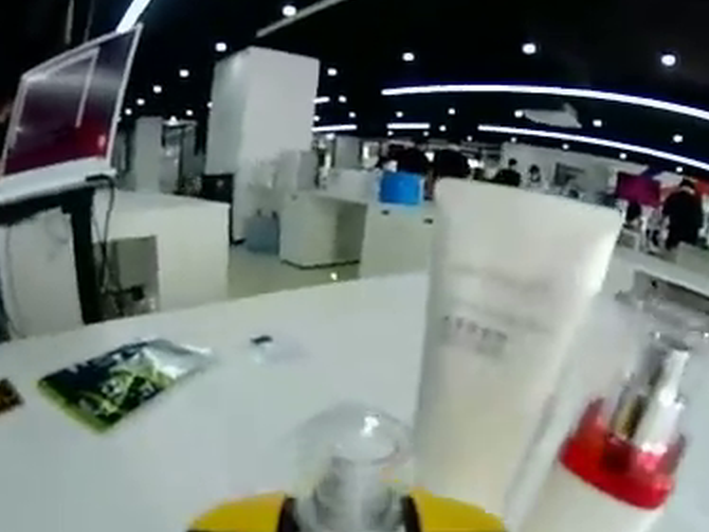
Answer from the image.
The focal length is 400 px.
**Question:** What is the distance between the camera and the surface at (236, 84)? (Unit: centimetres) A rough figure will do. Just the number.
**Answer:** 435

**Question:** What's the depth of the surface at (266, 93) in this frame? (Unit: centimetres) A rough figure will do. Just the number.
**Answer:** 438

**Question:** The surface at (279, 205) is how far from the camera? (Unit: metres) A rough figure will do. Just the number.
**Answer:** 4.24

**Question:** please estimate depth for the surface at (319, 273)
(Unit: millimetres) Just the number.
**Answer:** 3742

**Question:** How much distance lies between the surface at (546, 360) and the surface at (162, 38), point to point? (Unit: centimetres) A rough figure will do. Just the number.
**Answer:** 541

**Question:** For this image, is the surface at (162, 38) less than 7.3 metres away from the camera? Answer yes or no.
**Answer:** yes

